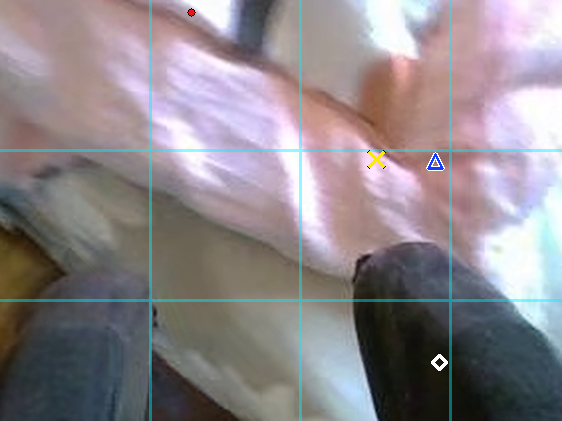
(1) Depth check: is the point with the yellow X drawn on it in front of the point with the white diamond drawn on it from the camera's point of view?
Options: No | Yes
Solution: No
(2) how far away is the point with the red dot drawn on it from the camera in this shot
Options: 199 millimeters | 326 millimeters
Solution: 199 millimeters
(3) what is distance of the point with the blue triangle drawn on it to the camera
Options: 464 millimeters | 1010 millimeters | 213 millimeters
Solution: 213 millimeters
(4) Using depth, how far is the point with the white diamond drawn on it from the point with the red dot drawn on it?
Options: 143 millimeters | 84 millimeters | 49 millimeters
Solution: 143 millimeters
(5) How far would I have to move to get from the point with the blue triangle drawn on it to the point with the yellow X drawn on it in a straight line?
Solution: 16 millimeters.
